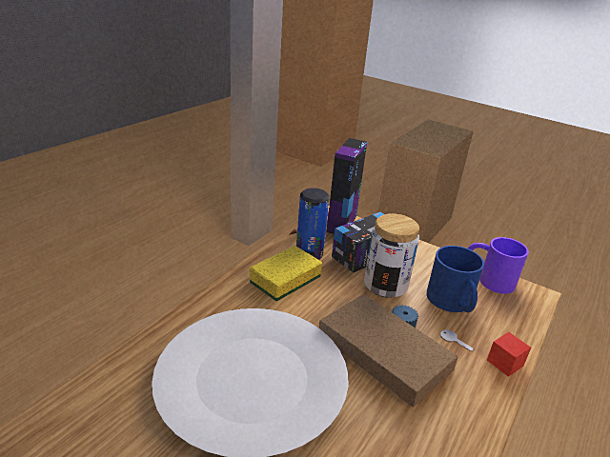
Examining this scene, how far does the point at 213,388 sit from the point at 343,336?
0.199 meters

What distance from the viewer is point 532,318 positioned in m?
0.866

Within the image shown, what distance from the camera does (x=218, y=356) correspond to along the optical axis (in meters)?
0.737

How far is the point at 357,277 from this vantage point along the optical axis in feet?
3.059

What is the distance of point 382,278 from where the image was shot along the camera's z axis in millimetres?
863

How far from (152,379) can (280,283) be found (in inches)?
9.93

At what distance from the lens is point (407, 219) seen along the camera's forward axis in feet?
2.839

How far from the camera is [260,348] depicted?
2.480ft

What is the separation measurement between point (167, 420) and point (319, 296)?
13.30 inches

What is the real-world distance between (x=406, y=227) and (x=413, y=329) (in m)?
0.171

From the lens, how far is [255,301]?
85.5 centimetres

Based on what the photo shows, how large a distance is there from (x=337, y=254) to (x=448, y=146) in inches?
67.14

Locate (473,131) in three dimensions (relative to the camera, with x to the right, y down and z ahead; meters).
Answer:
(0.898, -0.515, 2.700)

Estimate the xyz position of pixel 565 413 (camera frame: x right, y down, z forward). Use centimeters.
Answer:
(93.1, 66.2, 180.0)

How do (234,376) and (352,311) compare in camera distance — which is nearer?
(234,376)

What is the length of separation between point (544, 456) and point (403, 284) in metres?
1.178

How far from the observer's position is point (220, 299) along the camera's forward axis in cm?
85.3

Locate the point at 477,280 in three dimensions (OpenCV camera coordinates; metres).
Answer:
(0.289, 0.087, 0.845)

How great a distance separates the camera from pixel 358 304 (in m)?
0.819
